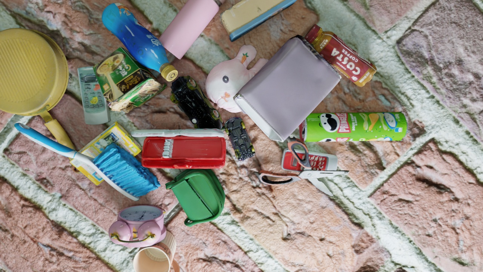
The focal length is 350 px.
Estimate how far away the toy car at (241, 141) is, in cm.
82.5
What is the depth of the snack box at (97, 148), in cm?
81.2
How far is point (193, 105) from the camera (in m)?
0.78
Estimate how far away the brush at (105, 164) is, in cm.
75.9
